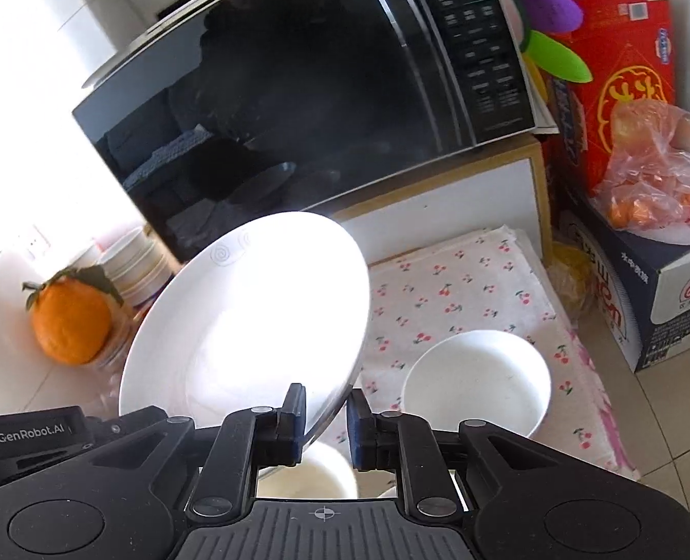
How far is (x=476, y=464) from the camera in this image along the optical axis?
72 mm

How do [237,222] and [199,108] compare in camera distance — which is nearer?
[199,108]

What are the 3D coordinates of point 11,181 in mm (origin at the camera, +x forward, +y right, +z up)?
(386, -478, 154)

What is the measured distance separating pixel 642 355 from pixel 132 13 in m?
0.850

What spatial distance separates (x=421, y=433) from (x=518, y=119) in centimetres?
36.7

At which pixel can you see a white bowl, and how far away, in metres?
[476, 379], 0.314 metres

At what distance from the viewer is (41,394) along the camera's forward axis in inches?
13.63

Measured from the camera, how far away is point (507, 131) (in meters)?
0.352

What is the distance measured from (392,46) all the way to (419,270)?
25.4 centimetres

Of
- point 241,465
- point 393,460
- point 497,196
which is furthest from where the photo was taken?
point 497,196

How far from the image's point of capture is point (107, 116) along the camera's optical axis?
0.324 meters

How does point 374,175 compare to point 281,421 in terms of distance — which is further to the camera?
point 374,175

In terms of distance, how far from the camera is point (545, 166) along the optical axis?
2.189 feet

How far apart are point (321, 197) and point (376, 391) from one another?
8.23 inches

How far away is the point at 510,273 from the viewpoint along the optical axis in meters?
0.382

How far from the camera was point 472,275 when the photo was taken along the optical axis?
410 mm

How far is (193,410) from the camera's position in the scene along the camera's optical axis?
175mm

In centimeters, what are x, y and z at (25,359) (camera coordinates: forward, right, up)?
(33.8, -38.4, -9.0)
